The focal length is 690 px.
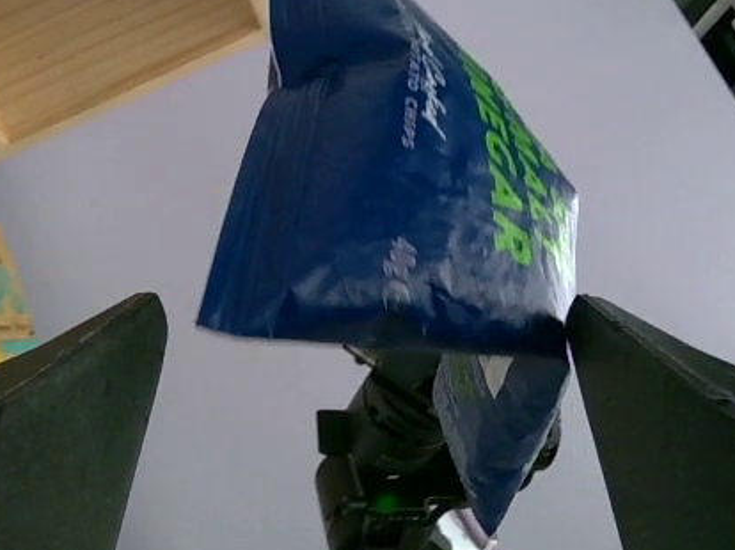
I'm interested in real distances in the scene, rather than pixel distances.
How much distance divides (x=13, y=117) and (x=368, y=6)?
435mm

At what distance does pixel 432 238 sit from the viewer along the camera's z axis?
12.4cm

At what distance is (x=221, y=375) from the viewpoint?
87.5 centimetres

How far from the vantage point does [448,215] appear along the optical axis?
0.418ft

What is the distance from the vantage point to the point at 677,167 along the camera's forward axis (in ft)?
2.865

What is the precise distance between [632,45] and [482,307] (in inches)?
35.11

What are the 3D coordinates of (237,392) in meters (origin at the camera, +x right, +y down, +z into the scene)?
(-0.161, 0.145, 0.871)

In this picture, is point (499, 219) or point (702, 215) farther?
point (702, 215)

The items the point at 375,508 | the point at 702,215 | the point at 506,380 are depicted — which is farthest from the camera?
the point at 702,215

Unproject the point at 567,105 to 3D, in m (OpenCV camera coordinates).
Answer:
(0.262, -0.223, 0.890)

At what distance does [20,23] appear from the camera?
504mm

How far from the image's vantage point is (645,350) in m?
0.115

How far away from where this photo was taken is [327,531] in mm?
416

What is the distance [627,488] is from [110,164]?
0.898 m

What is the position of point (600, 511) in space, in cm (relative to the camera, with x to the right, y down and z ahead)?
(27.7, 28.0, 83.3)

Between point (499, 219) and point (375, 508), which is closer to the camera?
point (499, 219)

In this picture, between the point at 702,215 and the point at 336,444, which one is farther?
the point at 702,215

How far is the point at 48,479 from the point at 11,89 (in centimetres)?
47.6

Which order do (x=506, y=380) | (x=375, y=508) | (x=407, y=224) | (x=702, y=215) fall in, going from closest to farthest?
(x=407, y=224) → (x=506, y=380) → (x=375, y=508) → (x=702, y=215)

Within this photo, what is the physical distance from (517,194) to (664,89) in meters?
0.857

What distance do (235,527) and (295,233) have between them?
0.813m

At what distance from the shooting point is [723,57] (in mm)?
2678

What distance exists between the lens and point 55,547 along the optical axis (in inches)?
4.13
